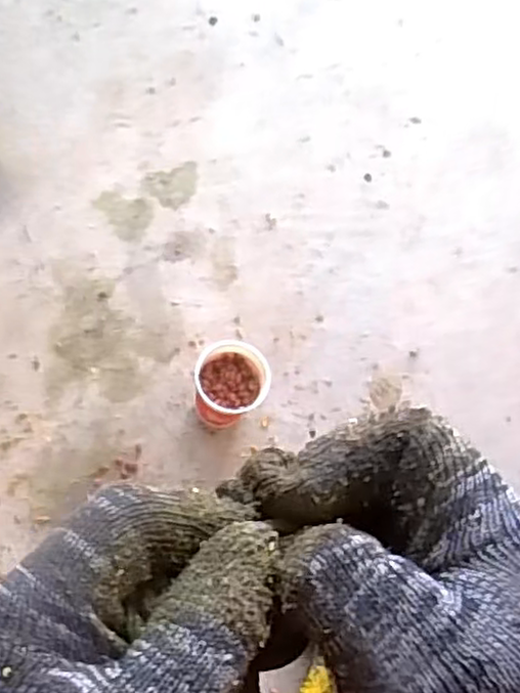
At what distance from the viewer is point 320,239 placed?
0.882 meters

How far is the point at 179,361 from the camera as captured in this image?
79.2cm

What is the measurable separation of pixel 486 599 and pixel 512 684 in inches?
0.86

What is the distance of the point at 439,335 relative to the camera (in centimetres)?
85.3

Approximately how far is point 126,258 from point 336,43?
0.371 meters

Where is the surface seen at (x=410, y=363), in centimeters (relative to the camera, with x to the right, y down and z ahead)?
(15.9, 3.0, 83.7)

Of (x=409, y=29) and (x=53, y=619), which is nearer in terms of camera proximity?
(x=53, y=619)

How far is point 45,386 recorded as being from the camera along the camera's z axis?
0.750 meters

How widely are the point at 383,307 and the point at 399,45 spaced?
0.334m

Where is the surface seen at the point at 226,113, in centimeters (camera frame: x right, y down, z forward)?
(-4.9, -25.2, 92.0)

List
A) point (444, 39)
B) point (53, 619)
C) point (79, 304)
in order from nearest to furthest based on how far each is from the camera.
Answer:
point (53, 619) < point (79, 304) < point (444, 39)

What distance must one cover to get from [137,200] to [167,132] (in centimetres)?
8.9

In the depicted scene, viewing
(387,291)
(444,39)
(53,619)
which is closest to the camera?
(53,619)

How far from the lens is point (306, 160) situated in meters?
0.919

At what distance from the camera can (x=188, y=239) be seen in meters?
0.852

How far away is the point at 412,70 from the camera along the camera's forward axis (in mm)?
990

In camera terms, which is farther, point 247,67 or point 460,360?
point 247,67

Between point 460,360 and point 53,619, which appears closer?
point 53,619

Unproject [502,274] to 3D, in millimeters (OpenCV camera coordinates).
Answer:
(259, -63, 895)

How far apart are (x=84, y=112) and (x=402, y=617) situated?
2.661 ft

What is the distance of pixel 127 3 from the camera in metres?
0.956

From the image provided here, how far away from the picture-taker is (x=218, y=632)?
0.568ft

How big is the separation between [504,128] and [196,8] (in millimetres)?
387
